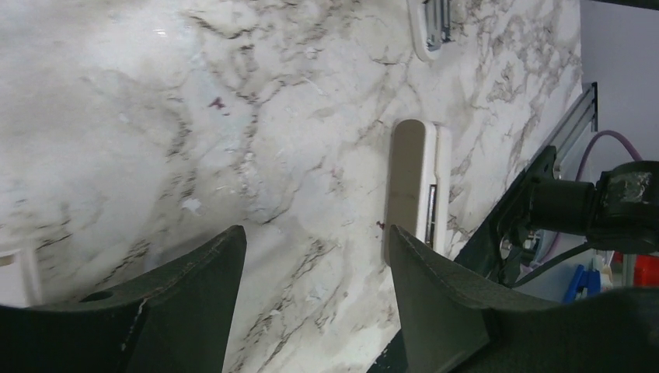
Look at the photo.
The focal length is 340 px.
Input: Is point <134, 185> or is point <266, 355> the farther one from the camera?
Output: Looks like point <266, 355>.
Input: what depth is point <574, 196> at
Output: That's 370 millimetres.
Input: Tell me the distance from the viewpoint to point <374, 118>.
Output: It's 222 millimetres away.
Input: please estimate depth for point <229, 145>
Output: About 157 millimetres.
Input: So how far is point <229, 145> from point <521, 77>?
Output: Roughly 360 millimetres in a straight line.
Input: So how far away from us is point <521, 77> in this picture?
Output: Estimated at 379 millimetres.
Input: What's the depth to point <228, 345>?
Output: 168 millimetres.
